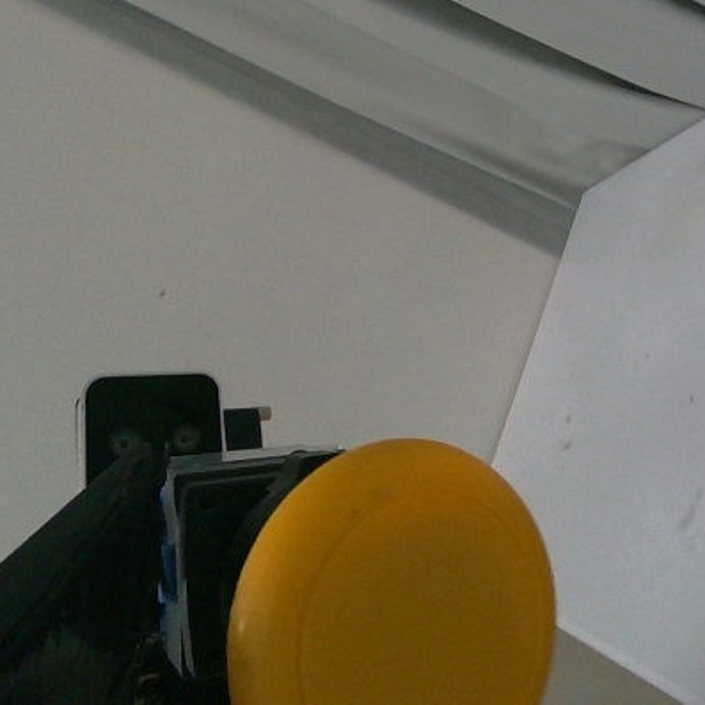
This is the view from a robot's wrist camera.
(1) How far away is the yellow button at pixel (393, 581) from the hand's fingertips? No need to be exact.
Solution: 3 cm.
